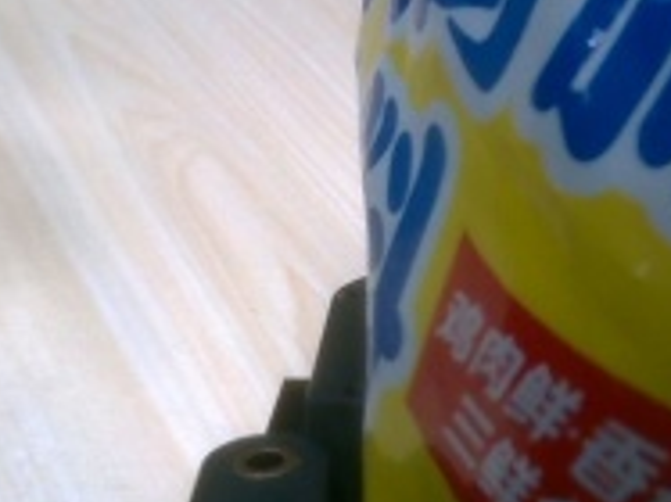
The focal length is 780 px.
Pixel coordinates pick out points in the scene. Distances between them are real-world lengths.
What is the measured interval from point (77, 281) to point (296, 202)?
9.6 cm

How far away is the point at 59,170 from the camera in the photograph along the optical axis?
277mm

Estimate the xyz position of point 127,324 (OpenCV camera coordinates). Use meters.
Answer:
(-0.059, 0.021, 0.231)

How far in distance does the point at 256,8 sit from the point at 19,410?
0.970 ft

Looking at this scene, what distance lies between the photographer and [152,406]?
0.691ft

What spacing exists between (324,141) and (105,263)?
0.437ft

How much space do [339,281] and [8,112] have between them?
0.133m

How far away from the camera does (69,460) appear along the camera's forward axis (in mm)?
191

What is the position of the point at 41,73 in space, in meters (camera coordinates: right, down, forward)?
(-0.114, -0.069, 0.321)

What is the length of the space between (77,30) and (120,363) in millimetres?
193

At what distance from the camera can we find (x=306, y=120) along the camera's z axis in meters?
0.361

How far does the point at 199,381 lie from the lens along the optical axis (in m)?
0.223

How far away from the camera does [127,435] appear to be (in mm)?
201

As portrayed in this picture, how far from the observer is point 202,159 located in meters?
0.310

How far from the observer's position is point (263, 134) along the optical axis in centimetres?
33.9

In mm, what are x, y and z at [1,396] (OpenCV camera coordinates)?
(-81, 36, 199)

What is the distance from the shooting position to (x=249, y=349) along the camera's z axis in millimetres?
239

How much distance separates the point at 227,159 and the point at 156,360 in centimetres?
11.4
